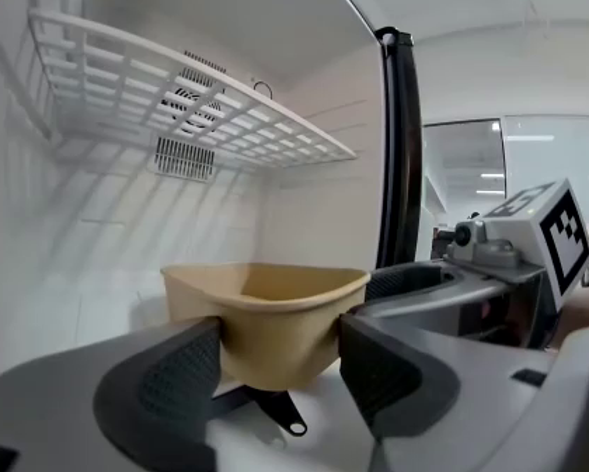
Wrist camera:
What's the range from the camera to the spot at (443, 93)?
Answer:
1890 mm
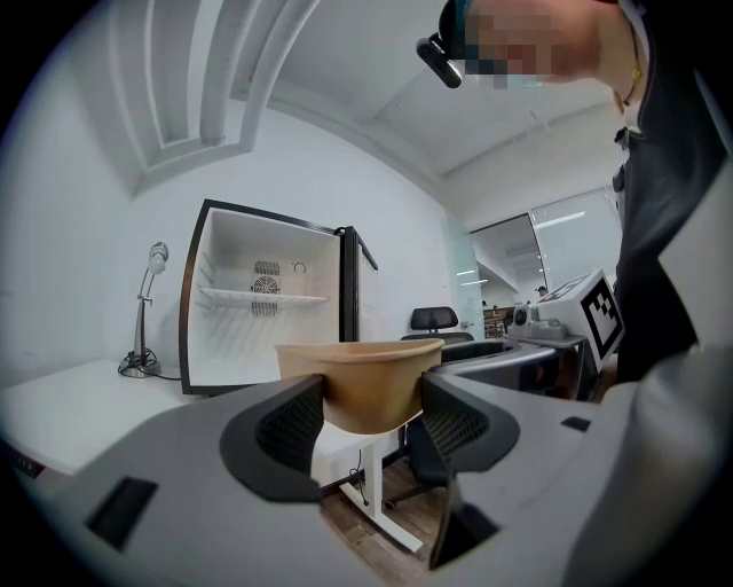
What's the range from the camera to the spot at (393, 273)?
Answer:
1201 mm
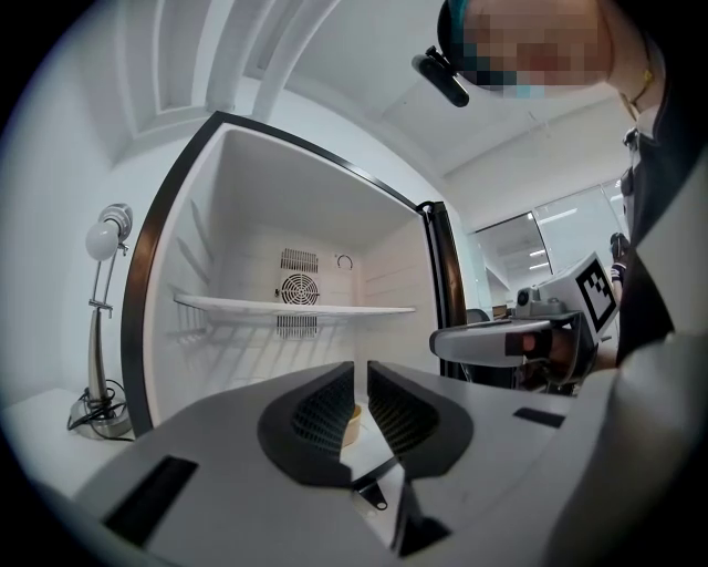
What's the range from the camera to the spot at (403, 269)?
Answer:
359 mm
